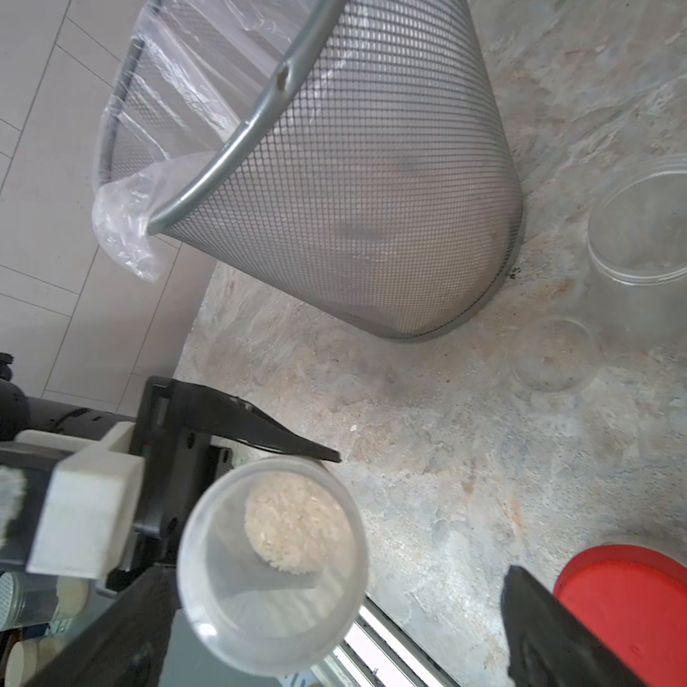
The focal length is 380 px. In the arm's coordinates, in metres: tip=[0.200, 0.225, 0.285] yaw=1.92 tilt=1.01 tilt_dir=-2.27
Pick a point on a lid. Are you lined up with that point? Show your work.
Lid: at (654, 611)
Going straight down, the gripper lands at: (555, 542)
Gap right in the picture: about 0.057 m
Gap up in the picture: about -0.019 m
Picture right, in the arm's axes = (cos(yaw), sin(yaw)) = (cos(1.92), sin(1.92)) = (-0.342, 0.940)
Picture up, in the arm's axes = (-sin(yaw), cos(yaw)) = (-0.940, -0.342)
Move = gap right * picture right + gap up * picture up = 0.057 * (-0.342, 0.940) + (-0.019) * (-0.940, -0.342) = (-0.002, 0.060) m
Target = tip + move = (0.200, 0.225) + (-0.002, 0.060) = (0.198, 0.285) m
Distance to move = sqrt((-0.002)^2 + 0.060^2) = 0.060 m
Lined up (within 0.02 m)? 0.060 >= 0.02, so no
